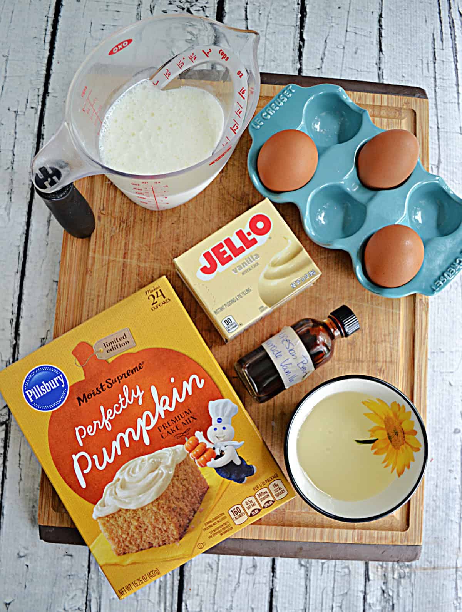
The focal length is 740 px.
Looking at the vanilla extract bottle, how wide is it (millimeters)? Just the number. 38
I'd like the distance from the camera to the brown egg located at (393, 256). Measure in millimeters. Just the number. 555
Can you tell how far the white bowl with black rim is from the camera (millimeters)? Just the number. 543
Before I do anything, I need to know how wide the white bowl with black rim is. Measure in millimeters. Just the number. 106
how long the oxo glass measuring cup is (millimeters)? Just the number. 196
If you measured the vanilla extract bottle with a tape, what would you get along its longest side (millimeters)? Just the number. 97
Please report the distance between the lens and the jell-o pudding box located at (246, 269). Measure in millimeters. Just the number. 559
